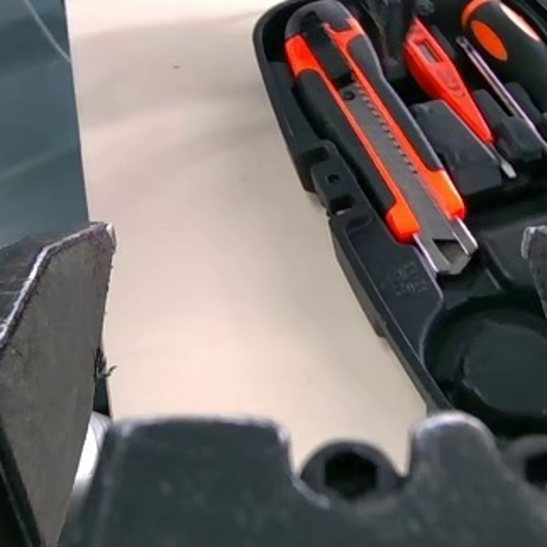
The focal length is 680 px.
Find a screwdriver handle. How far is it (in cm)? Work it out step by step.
Location: (512, 46)
Edges: (499, 77), (541, 42)
Size in pixels = sqrt((541 - 499)**2 + (77 - 42)**2) = 55 px
True size ~ 1.8 cm
Depth = focal length * true size / size in pixels = 680 * 1.8 / 55 = 22.3 cm
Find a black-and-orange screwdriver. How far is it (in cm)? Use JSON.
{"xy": [429, 63], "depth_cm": 24.1}
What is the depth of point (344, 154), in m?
0.219
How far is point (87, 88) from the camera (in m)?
0.317
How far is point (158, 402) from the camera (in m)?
0.199
